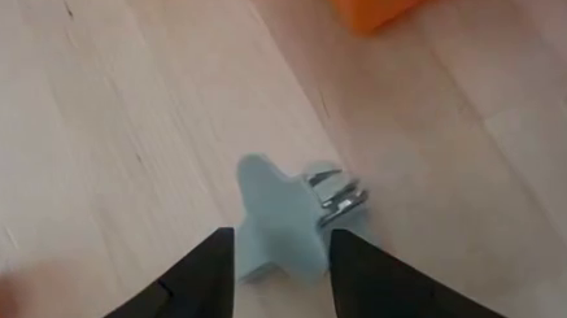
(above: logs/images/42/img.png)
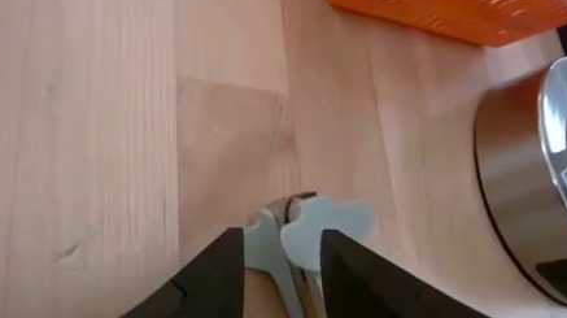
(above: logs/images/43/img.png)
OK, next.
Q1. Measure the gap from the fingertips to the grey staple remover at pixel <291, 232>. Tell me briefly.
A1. I'd put it at 0.5 inches.

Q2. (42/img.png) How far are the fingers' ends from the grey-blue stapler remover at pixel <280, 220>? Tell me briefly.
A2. About 1.4 inches.

